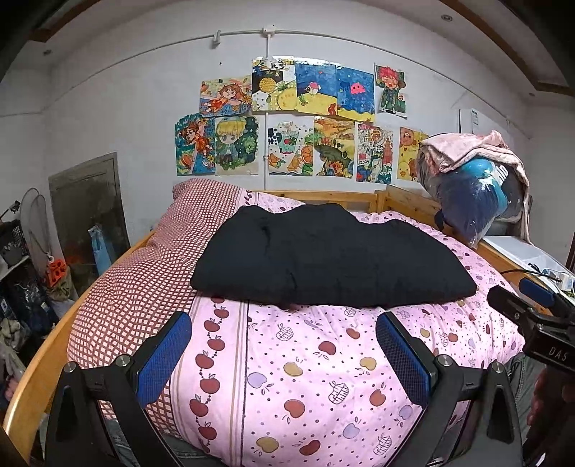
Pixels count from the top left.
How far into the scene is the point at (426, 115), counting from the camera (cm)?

Somewhere near 111 centimeters.

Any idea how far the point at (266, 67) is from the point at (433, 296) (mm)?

Estimated: 1348 millimeters.

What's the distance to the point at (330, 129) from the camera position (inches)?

Looks like 45 inches.

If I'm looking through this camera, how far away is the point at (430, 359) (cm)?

7 centimeters.

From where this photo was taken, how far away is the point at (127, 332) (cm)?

Looks like 21 centimeters.

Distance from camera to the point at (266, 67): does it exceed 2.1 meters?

Nope.

